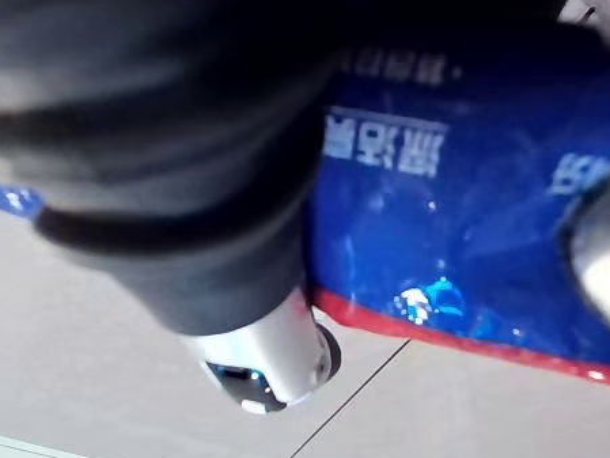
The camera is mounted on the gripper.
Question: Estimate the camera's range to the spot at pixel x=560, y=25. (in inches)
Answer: Around 3.2in

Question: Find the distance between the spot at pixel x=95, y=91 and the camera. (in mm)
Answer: Around 70mm

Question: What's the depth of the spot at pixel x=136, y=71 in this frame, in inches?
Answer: Around 2.7in

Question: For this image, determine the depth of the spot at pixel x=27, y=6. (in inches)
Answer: Around 2.3in

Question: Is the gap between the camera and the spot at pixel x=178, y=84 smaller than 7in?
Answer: Yes

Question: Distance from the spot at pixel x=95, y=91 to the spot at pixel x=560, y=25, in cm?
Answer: Around 8.6cm

